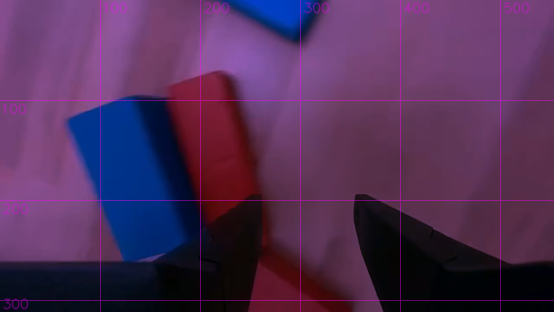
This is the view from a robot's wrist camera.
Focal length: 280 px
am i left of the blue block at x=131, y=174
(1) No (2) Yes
(1)

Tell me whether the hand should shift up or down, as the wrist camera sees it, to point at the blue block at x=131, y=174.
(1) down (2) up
(2)

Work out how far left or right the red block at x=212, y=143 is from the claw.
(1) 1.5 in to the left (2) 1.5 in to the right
(1)

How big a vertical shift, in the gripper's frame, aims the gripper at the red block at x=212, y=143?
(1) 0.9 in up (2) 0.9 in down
(1)

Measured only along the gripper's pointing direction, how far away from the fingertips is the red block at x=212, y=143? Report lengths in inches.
0.5 in

